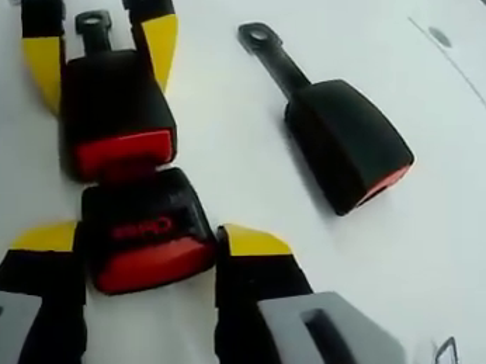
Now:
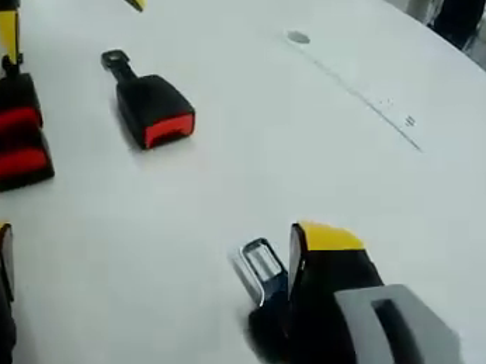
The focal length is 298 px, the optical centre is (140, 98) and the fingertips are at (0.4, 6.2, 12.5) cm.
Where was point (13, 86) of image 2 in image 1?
[102, 67]
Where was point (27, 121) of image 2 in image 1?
[151, 156]
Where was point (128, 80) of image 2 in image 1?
[302, 85]
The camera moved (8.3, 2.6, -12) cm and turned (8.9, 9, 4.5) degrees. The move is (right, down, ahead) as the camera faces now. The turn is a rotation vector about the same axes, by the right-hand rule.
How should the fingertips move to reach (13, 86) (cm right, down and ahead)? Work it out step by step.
In image 1: (102, 67)
Lens distortion: too large to triangulate
Estimated depth ≈ 25.8 cm
Right of the camera ≈ -11.7 cm
Down from the camera ≈ -1.1 cm
Offset = (right, down, depth) − fingertips = (-11.7, -1.1, 25.8) − (0.4, 6.2, 12.5) = (-12.1, -7.3, 13.3) cm
If I closed now, would that point be between the fingertips? no
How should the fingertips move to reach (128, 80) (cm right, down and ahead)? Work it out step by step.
In image 1: (302, 85)
Lens distortion: too large to triangulate
Estimated depth ≈ 28.0 cm
Right of the camera = (x − centre x) × depth / focal length = (128 − 140) × 28.0 / 298 = -1.1 cm
Down from the camera = (y − centre y) × depth / focal length = (80 − 98) × 28.0 / 298 = -1.7 cm
Offset = (right, down, depth) − fingertips = (-1.1, -1.7, 28.0) − (0.4, 6.2, 12.5) = (-1.5, -7.9, 15.5) cm
If I closed now, would that point be between the fingertips? no
